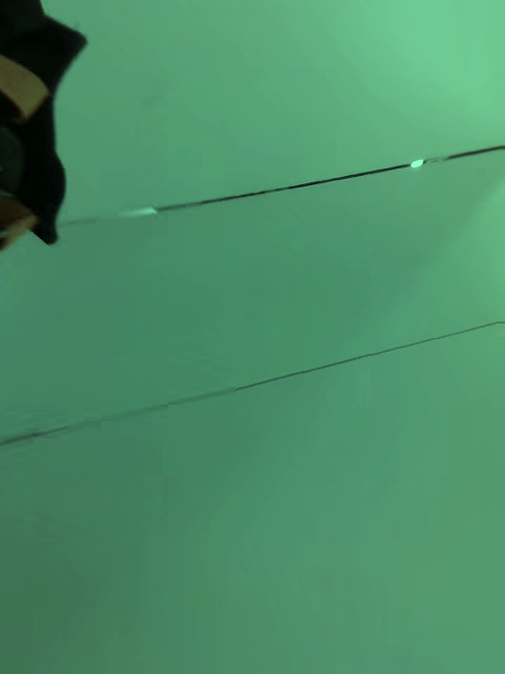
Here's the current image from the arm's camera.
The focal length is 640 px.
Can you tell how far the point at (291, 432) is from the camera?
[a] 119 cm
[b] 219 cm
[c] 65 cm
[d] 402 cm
c
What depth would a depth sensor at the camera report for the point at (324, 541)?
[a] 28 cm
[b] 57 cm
b
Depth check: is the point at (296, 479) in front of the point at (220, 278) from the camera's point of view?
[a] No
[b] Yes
b
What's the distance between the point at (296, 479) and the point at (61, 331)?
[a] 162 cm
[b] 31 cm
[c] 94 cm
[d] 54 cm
b
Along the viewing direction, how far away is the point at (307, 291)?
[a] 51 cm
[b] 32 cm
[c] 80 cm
c
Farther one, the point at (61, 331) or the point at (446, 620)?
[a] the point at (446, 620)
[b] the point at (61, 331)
b
